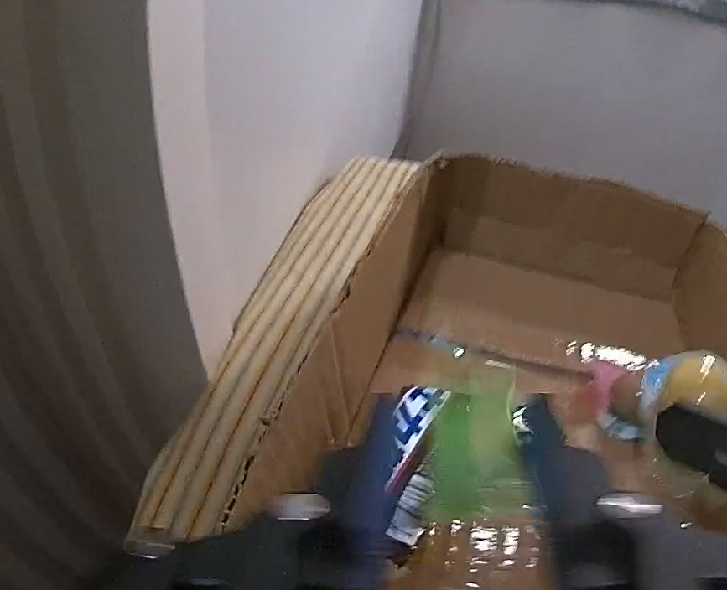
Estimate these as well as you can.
Operator: distance the surface at (726, 49) and the surface at (506, 414)
Roughly is fine.
Robot: 78 cm
Operator: What distance separates the surface at (428, 131) from the camera? Roughly is fine.
Robot: 79 cm
Operator: Determine the additional camera distance of the surface at (577, 239) over the surface at (530, 520). Roughly is fine.
Robot: 10 cm
Operator: I want the depth gap: how far behind the surface at (660, 440) is the surface at (726, 49)? Roughly is fine.
Robot: 44 cm
Operator: What's the camera depth reading for the surface at (209, 218)? Roughly is fine.
Robot: 20 cm
Operator: Guess how far the surface at (506, 414) is from the lens. Roughly is fine.
Robot: 11 cm
